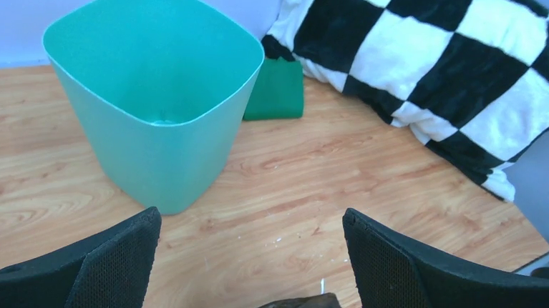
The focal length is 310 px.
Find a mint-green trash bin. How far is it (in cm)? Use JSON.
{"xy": [157, 61], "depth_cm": 49.6}
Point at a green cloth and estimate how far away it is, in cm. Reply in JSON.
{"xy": [275, 103], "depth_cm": 66.3}
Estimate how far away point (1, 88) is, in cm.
57.5
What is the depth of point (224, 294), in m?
0.475
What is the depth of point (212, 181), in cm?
54.9
